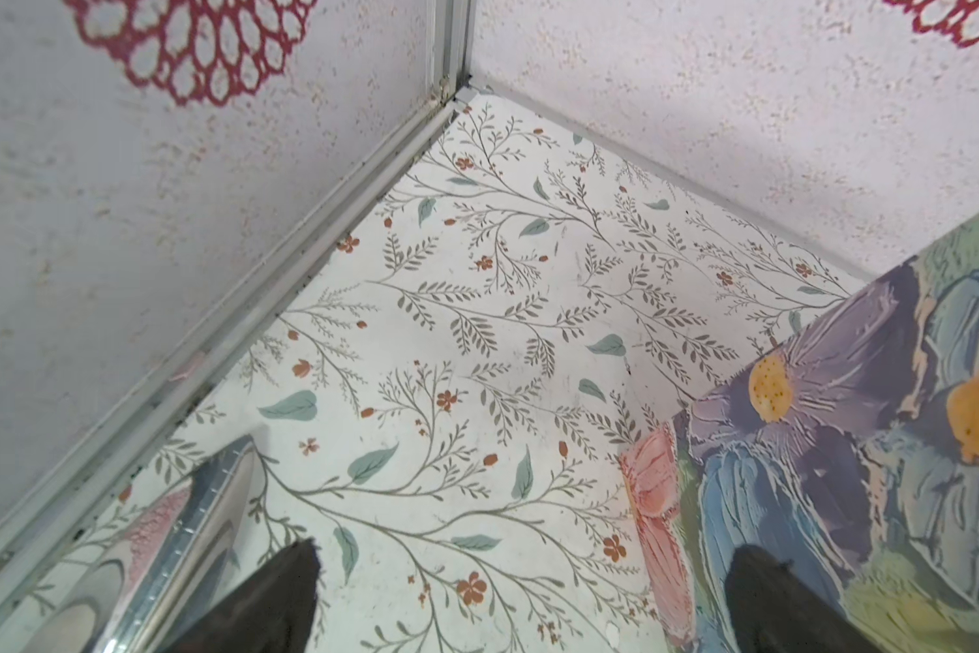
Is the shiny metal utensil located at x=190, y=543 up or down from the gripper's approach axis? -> Down.
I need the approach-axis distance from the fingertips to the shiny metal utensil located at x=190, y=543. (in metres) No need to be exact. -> 0.09 metres.
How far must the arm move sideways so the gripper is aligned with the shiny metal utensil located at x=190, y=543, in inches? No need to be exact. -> Left: 6 inches.
